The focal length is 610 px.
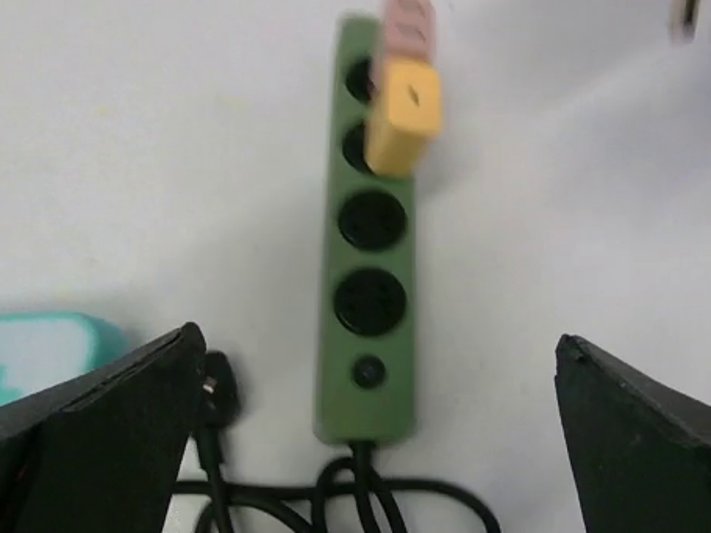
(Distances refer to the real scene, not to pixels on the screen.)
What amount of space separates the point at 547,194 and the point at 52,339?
0.282 metres

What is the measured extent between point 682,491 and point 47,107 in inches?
14.43

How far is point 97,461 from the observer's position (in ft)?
0.334

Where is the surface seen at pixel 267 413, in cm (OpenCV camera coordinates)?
(-4.3, 7.3, 30.6)

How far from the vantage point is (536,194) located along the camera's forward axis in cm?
37.6

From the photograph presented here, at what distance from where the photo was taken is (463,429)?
12.41 inches

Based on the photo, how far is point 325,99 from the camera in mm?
379

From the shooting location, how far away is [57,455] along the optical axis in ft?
0.296

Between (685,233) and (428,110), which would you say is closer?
(428,110)

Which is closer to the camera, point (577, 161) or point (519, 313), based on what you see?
point (519, 313)

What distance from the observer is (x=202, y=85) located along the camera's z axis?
37.0 cm

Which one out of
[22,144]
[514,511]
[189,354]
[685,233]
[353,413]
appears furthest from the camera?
[685,233]

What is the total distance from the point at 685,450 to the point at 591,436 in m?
0.040

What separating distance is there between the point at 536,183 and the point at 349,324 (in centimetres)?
16.5

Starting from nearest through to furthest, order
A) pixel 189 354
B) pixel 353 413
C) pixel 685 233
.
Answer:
pixel 189 354, pixel 353 413, pixel 685 233

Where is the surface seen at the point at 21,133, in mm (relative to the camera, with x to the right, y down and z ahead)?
(-180, -72, 343)

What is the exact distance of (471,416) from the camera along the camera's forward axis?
31.8cm

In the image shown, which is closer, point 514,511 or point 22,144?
point 514,511

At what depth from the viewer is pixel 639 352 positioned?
345 millimetres

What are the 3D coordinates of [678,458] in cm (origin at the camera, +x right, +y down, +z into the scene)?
(4.4, 2.6, 7.9)

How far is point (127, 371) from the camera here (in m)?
0.115

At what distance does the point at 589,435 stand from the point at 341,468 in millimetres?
194

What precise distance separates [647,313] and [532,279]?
0.246 feet
